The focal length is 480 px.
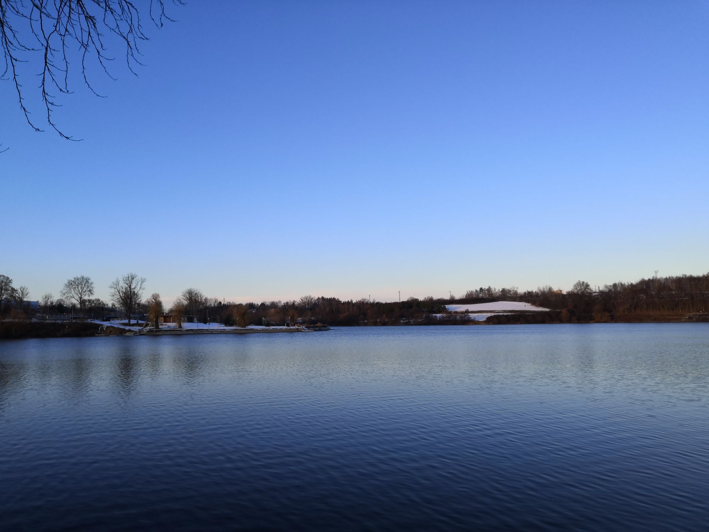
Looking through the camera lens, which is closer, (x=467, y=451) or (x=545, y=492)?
(x=545, y=492)

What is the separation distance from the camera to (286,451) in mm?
14227

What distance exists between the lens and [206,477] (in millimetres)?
11992

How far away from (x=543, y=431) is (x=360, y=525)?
9.35 meters

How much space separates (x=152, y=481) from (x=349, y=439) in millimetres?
6130

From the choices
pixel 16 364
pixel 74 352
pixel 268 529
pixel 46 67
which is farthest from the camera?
pixel 74 352

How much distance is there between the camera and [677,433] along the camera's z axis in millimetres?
15555

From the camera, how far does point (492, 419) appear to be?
58.6 ft

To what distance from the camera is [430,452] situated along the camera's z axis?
13.9 meters

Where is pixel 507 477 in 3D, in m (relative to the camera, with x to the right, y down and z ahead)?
(3.68, 5.08, 11.61)

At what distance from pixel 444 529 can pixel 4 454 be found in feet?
43.5

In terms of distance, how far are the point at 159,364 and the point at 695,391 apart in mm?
38172

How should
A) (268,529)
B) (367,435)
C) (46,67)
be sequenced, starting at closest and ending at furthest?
(46,67)
(268,529)
(367,435)

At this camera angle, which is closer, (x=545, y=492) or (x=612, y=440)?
(x=545, y=492)

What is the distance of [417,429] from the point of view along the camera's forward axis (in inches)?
658

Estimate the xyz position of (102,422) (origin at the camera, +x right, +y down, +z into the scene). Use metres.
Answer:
(-9.75, 6.06, 18.72)

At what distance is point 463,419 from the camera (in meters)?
18.0

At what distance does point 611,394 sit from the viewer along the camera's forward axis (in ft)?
74.0

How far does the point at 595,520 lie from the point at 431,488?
132 inches

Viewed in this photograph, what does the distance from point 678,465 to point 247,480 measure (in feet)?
35.8

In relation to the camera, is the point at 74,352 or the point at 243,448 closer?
the point at 243,448

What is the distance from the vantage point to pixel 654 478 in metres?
11.5

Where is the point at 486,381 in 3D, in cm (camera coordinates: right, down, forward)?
(746, 654, 2744)
